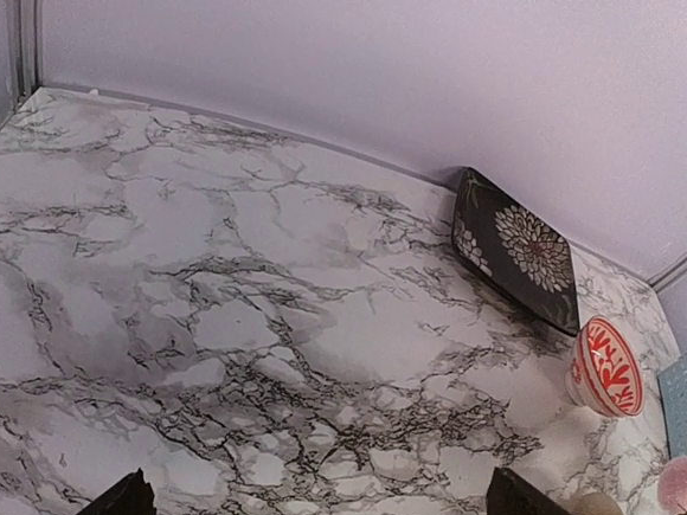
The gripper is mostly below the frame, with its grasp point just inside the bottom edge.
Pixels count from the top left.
Query: Please say if the black patterned tray at (506, 245) is on the left or right of the tool. Tell me briefly.
Result: right
Query: What is the projected distance from the fingertips to the black patterned tray at (506, 245) along the approach direction? Report lengths in cm. Tell me briefly.
Result: Roughly 36.7 cm.
